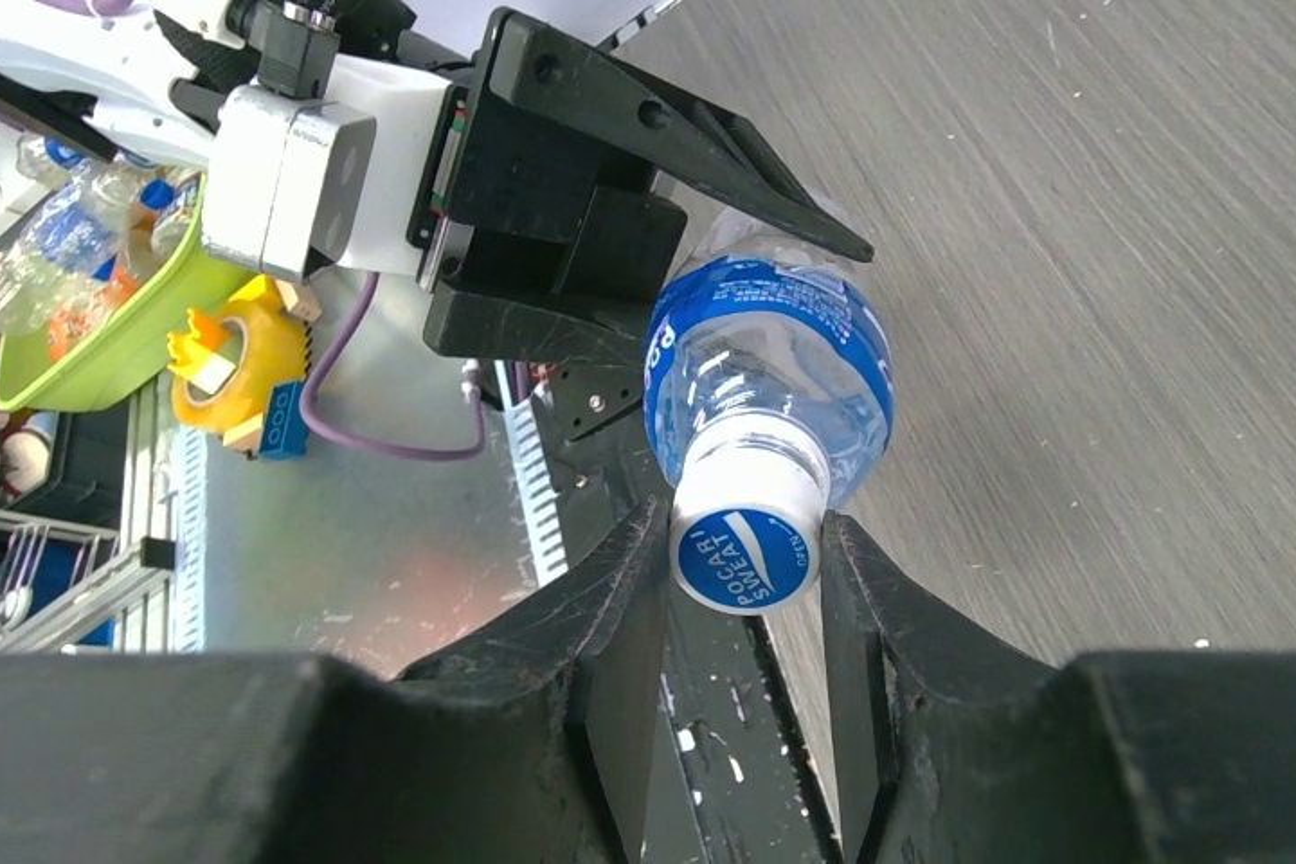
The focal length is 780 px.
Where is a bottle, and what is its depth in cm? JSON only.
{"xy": [769, 386], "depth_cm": 18.3}
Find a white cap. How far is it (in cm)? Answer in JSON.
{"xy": [753, 490], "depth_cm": 13.7}
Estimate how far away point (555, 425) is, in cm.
53.8
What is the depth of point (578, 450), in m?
0.521
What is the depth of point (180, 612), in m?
0.664
